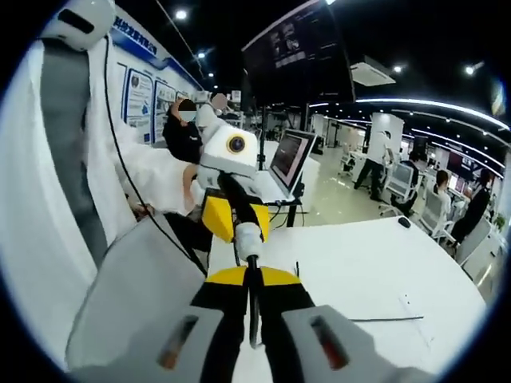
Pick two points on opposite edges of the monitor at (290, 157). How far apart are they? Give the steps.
True size ≈ 24.0 cm
Edge pixels: (279, 185), (301, 131)
Size in pixels = sqrt((301 - 279)^2 + (185 - 131)^2) = 58 px
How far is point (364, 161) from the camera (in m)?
3.184
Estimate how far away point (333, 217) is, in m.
2.254
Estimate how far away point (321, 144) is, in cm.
517.5
